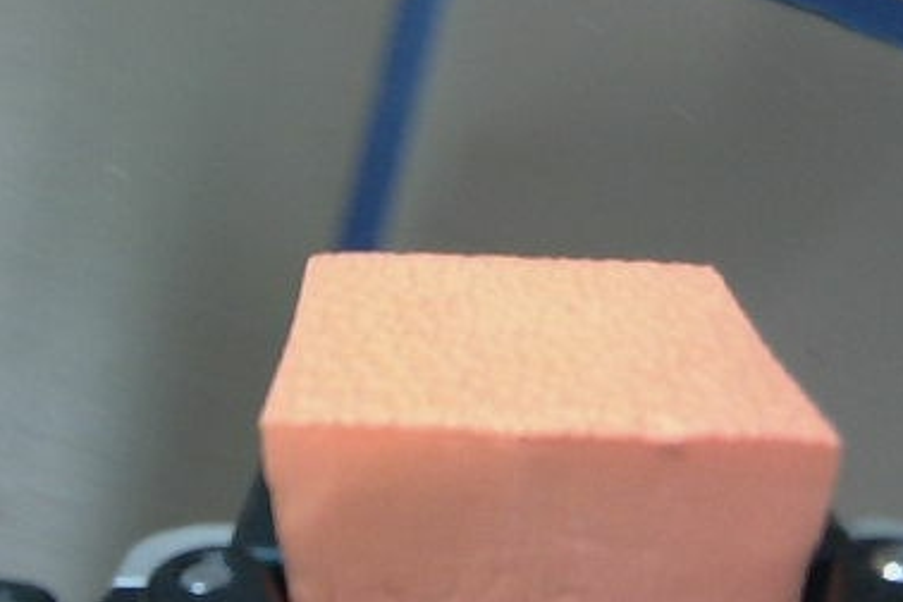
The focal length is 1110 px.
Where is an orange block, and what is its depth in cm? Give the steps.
Location: (553, 476)
Edge pixels: (275, 513), (825, 513)
Size in pixels = 825 - 275 = 550 px
True size: about 5.5 cm
Distance from the camera = focal length * true size / size in pixels = 1110 * 5.5 / 550 = 11.1 cm
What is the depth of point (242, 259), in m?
0.249
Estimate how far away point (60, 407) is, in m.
0.253
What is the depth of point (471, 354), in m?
0.123
